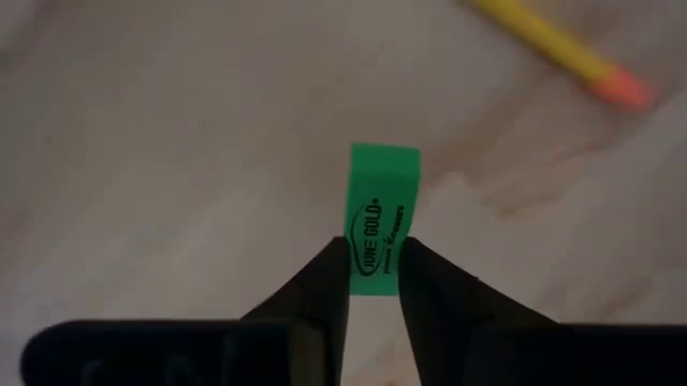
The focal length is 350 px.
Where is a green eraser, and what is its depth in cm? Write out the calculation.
Pixel: (384, 165)
Endpoints: (346, 217), (410, 223)
Apparent size = √((410 - 346)² + (223 - 217)²) = 64 px
Real size ≈ 1.8 cm
Depth = focal length × real size / apparent size = 350 × 1.8 / 64 = 9.8 cm
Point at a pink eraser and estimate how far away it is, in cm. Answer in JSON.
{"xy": [620, 89], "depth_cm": 13.9}
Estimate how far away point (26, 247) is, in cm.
12.6
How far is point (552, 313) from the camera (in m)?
0.185
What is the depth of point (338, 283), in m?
0.075
